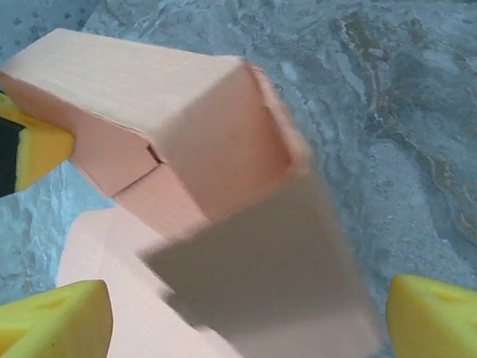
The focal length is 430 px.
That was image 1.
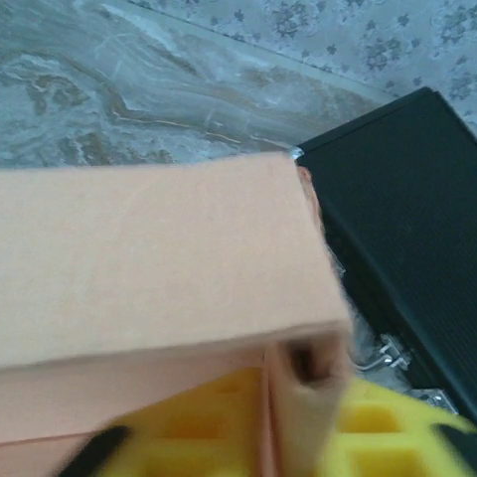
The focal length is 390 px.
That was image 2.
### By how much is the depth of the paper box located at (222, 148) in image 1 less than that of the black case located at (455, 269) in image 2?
21.7 centimeters

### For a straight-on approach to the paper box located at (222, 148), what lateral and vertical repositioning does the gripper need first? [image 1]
left: 0.7 centimeters, up: 1.9 centimeters

